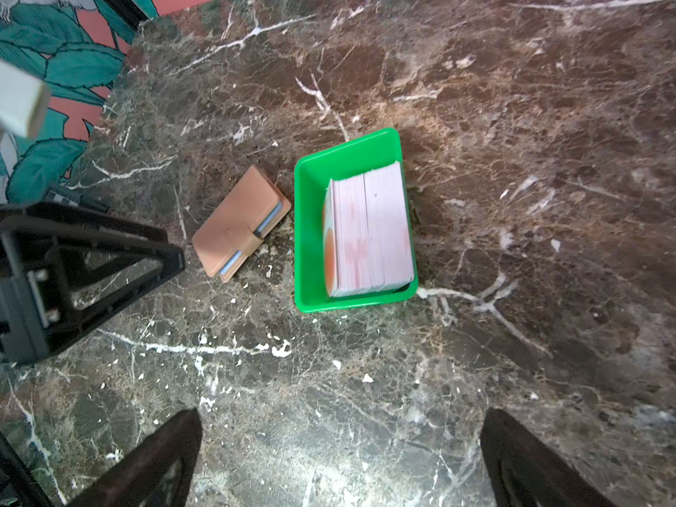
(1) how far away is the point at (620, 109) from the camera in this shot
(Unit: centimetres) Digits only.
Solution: 20.9
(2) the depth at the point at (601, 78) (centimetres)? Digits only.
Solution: 22.0
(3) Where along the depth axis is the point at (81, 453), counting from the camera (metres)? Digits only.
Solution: 0.327
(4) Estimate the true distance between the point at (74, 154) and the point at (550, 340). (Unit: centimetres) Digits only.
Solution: 79.2
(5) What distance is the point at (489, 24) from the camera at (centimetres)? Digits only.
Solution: 27.2
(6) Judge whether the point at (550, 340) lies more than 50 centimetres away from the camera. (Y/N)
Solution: N
